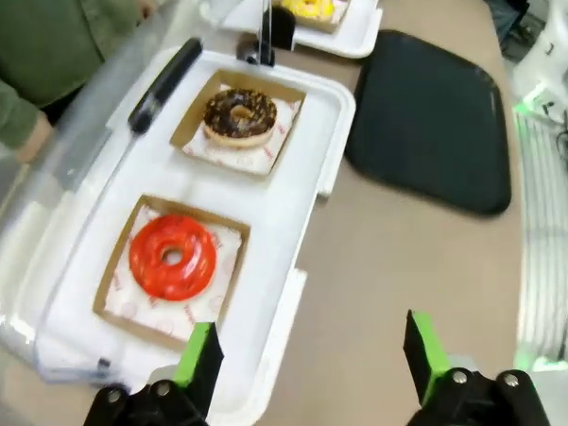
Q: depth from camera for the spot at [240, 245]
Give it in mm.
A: About 364 millimeters.
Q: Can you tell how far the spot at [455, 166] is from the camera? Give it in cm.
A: Depth: 44.5 centimeters.
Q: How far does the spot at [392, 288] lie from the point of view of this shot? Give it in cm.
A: It's about 36.6 centimeters away.
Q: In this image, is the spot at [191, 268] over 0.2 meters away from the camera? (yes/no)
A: yes
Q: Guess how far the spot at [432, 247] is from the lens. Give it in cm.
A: 39.1 centimeters or so.
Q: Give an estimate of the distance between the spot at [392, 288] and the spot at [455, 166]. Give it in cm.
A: roughly 21.1 centimeters
